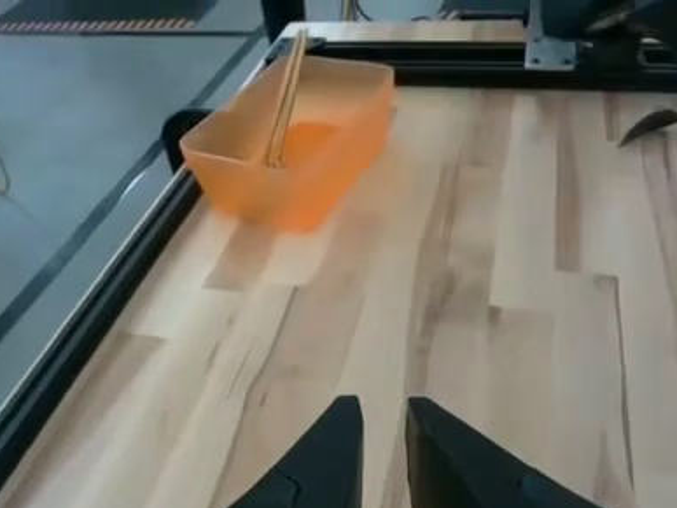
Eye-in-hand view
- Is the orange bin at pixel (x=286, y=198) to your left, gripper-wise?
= Yep.
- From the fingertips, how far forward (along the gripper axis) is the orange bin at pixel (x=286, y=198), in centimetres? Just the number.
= 36
